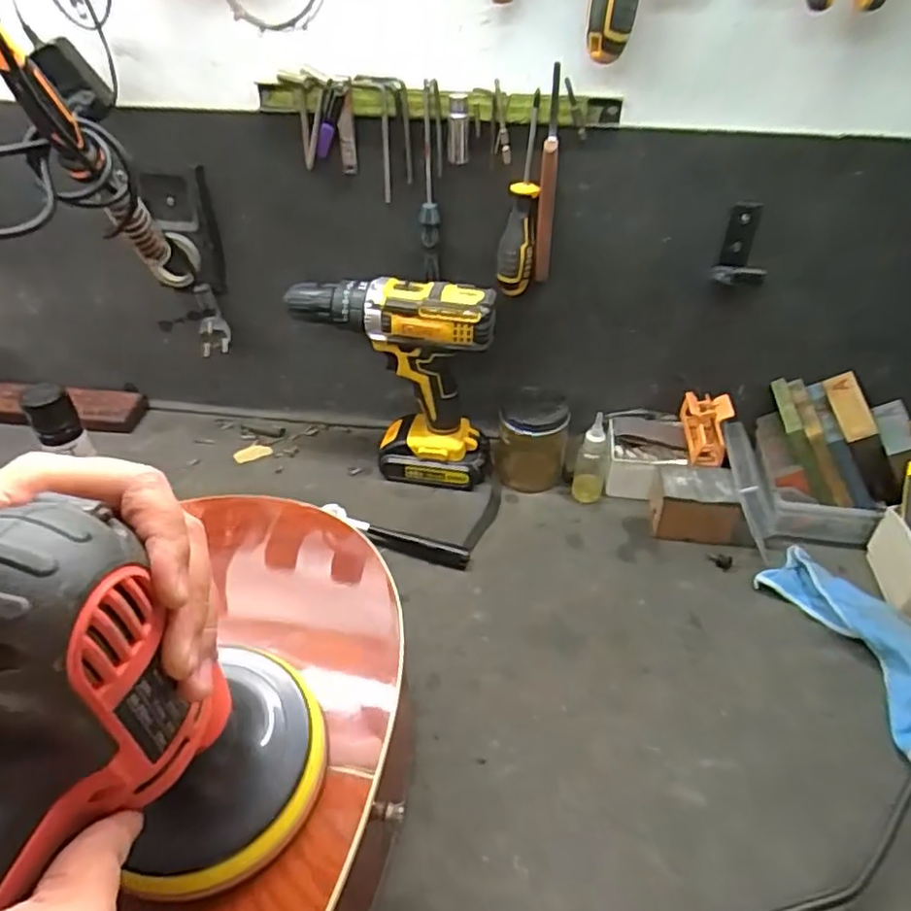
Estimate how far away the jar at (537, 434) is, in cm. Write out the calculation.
Edges: (532, 388), (532, 493)
Actual size across the line of sight: about 10.9 cm
Size in pixels = 493 - 388 = 105 px
Focal length: about 660 px
Depth = focal length * actual size / size in pixels = 660 * 10.9 / 105 = 68.5 cm
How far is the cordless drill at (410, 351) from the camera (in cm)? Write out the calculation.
Edges: (283, 300), (495, 300)
Actual size across the line of sight: about 21.2 cm
Size in pixels = 495 - 283 = 212 px
Depth = focal length * actual size / size in pixels = 660 * 21.2 / 212 = 66.0 cm
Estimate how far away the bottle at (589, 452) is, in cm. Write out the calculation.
Edges: (598, 412), (585, 504)
Actual size across the line of sight: about 9.3 cm
Size in pixels = sqrt((598 - 585)^2 + (504 - 412)^2) = 93 px
Depth = focal length * actual size / size in pixels = 660 * 9.3 / 93 = 66.0 cm
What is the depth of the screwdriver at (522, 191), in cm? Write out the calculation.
Edges: (537, 90), (521, 295)
Actual size across the line of sight: about 17.9 cm
Size in pixels = sqrt((537 - 521)^2 + (295 - 90)^2) = 206 px
Depth = focal length * actual size / size in pixels = 660 * 17.9 / 206 = 57.3 cm
